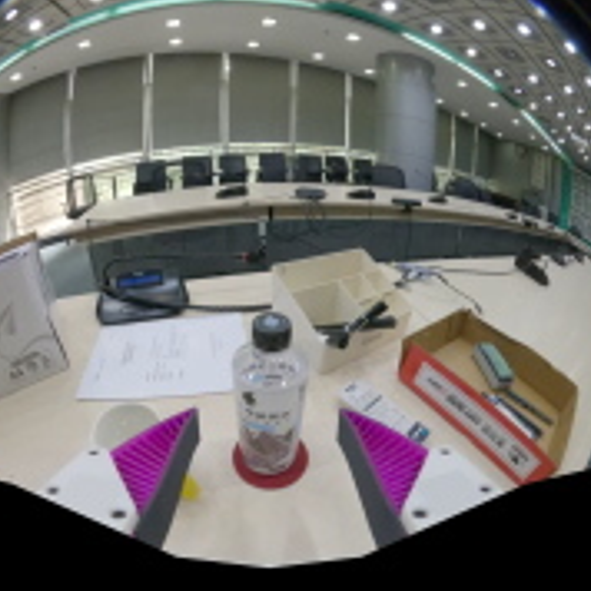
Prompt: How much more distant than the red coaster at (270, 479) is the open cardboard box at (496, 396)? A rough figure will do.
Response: 11 cm

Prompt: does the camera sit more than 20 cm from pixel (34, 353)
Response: yes

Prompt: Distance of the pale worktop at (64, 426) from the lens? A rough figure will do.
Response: 28 cm

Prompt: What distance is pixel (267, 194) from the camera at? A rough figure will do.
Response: 191 cm

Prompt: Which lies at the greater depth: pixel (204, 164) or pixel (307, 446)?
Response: pixel (204, 164)

